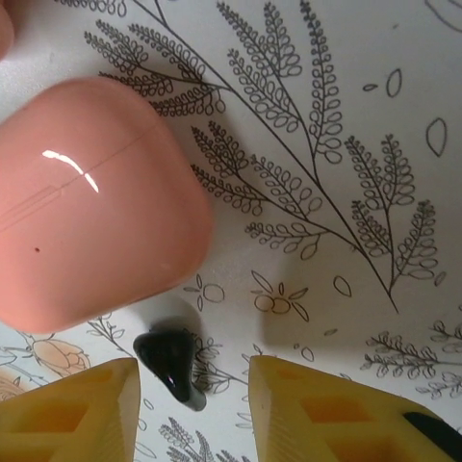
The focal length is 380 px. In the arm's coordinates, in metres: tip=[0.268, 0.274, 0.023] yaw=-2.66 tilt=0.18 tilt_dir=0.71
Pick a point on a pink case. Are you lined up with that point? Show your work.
Pink case: pixel (72, 216)
Spot straight below the gripper: (197, 358)
Gap right in the image ≈ -0.020 m
Gap up in the image ≈ 0.046 m
Image right, in the arm's axes = (cos(yaw), sin(yaw)) = (cos(-2.66), sin(-2.66)) = (-0.886, -0.463)
Image up, in the arm's axes = (-sin(yaw), cos(yaw)) = (0.463, -0.886)
Move = gap right × image right + gap up × image up = -0.020 × (-0.886, -0.463) + 0.046 × (0.463, -0.886) = (0.039, -0.031) m
Target = tip + move = (0.268, 0.274) + (0.039, -0.031) = (0.307, 0.243) m
Length of the move = √(0.039² + (-0.031)²) = 0.050 m
Lined up (within 0.02 m)? 0.050 ≥ 0.02, so no
